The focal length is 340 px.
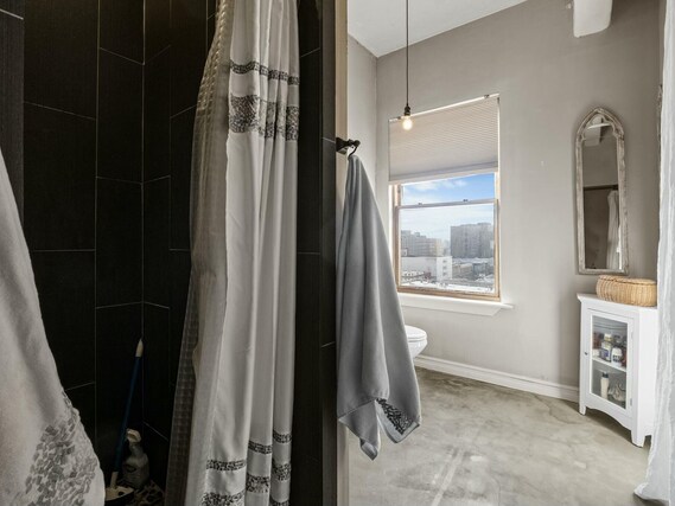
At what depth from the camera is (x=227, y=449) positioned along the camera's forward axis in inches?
33.1

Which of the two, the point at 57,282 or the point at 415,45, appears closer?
the point at 57,282

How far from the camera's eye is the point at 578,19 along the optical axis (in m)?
2.20

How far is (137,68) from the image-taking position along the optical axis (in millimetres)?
1436

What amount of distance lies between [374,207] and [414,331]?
156 cm

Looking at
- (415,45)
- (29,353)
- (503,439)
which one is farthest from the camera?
(415,45)

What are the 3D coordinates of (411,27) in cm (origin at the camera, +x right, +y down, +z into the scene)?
(63, -191, 289)

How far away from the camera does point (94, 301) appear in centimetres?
130

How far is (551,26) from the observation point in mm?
2474

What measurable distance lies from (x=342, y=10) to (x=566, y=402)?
2.75 metres

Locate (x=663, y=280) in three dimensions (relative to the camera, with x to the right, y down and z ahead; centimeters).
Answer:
(124, 10, 128)

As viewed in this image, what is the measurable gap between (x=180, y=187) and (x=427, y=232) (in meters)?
2.43

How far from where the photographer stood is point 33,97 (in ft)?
3.78

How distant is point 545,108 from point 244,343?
2.74 meters

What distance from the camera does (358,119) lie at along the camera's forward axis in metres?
3.13

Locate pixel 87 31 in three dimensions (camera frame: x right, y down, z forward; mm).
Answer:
(-936, -829, 1279)

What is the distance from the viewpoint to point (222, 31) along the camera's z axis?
903mm

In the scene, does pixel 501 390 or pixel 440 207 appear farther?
pixel 440 207

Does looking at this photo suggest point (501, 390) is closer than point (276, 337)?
No

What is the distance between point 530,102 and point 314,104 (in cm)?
232

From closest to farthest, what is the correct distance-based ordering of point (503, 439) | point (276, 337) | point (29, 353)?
point (29, 353)
point (276, 337)
point (503, 439)

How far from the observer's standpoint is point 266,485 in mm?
886

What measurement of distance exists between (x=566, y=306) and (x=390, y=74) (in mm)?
2518
